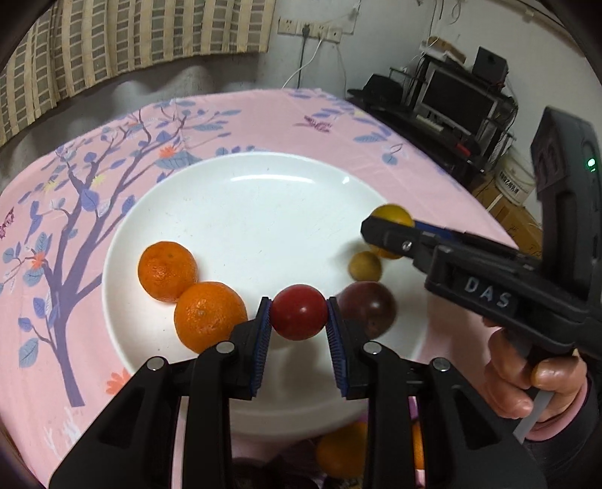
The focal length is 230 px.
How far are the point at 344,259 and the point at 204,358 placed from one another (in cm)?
14.9

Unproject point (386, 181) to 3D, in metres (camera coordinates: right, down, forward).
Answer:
(0.118, -0.088, 0.284)

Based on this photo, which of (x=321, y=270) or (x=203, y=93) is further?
(x=203, y=93)

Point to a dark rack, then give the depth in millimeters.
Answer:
(451, 109), 914 millimeters

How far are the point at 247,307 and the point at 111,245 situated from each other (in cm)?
11.8

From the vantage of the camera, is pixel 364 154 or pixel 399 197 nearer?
pixel 399 197

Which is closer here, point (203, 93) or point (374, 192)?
point (374, 192)

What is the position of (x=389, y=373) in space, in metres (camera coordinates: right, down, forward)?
(0.029, 0.040, 0.062)

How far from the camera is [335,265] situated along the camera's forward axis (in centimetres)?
19.2

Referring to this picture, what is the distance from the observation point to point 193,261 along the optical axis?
14.8 centimetres

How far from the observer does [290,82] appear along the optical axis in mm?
859

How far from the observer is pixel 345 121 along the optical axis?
15.74 inches

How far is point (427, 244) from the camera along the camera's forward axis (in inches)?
3.96

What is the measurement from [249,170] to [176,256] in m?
0.133

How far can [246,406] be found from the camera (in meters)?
0.110

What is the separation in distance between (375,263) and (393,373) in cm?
11.8

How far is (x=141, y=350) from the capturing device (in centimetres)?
10.8

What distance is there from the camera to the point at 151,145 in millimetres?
270
